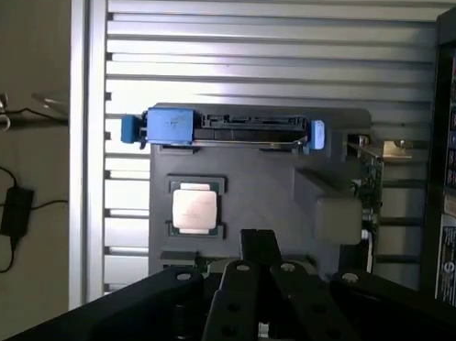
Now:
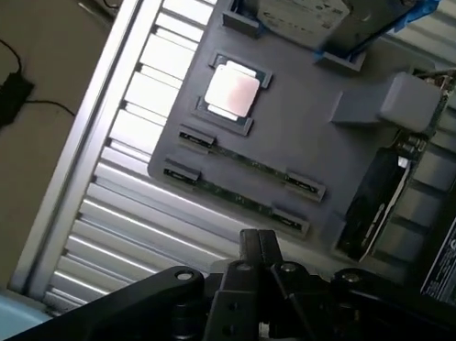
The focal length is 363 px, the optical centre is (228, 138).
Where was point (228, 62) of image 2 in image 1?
[182, 185]
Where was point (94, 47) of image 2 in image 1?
hidden
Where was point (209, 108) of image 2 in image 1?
[181, 231]
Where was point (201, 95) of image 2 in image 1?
[169, 221]
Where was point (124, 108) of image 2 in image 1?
[108, 251]
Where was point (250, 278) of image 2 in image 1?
on the gripper
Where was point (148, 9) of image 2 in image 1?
[94, 159]
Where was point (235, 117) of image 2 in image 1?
[206, 231]
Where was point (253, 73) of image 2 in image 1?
[207, 187]
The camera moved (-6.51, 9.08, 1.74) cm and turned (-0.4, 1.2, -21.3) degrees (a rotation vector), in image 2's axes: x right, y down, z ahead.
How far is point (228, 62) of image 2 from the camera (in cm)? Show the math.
In image 1: (182, 185)
Lens distortion: small
Corrected for the turn = (182, 185) rotated by (0.4, -1.2, 21.3) degrees = (161, 161)
Parallax in y = 161 - 62 = 99 px
Pixels from centre = 161 - 138 = 23 px
Depth = (focal length * move down - pixels from centre * move ahead) / parallax = (363 * 9.08 - 23 * 1.74) / 99 = (3296.04 - 40.02) / 99 = 3256.02 / 99 = 32.9 cm
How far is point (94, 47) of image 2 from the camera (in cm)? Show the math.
In image 1: hidden, so can't triangulate
Depth by eye ~ 116.9 cm
